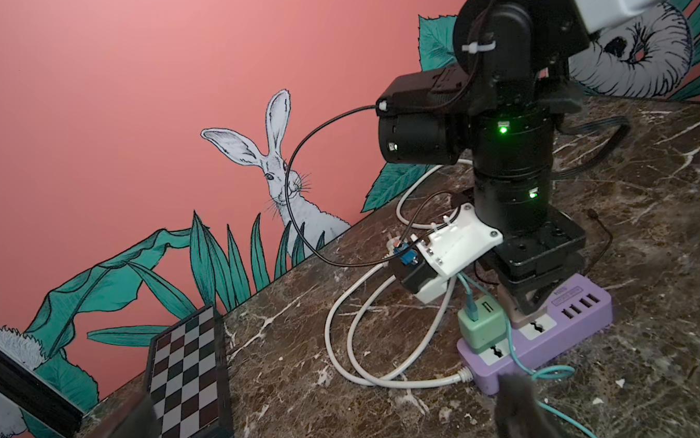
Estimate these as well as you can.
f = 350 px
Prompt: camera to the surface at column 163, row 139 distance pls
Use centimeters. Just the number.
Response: 53.9

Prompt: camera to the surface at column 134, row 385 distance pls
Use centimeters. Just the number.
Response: 59.4

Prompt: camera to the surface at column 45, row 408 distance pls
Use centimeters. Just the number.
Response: 55.5

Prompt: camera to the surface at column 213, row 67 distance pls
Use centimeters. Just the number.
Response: 53.9

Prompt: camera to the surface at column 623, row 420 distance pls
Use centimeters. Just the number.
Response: 32.4

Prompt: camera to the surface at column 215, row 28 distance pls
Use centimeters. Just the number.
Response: 52.4

